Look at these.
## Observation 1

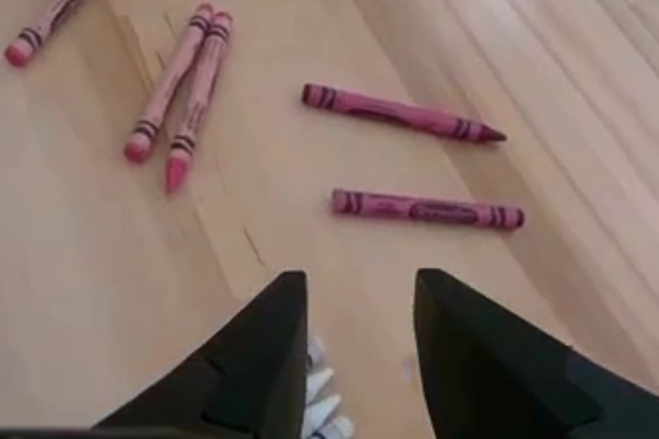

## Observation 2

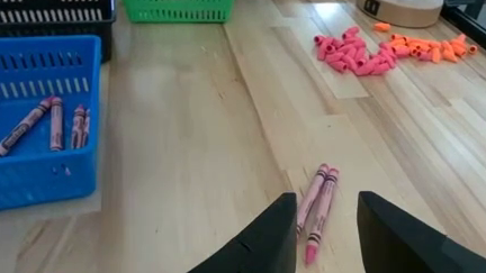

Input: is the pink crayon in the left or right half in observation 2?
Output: right
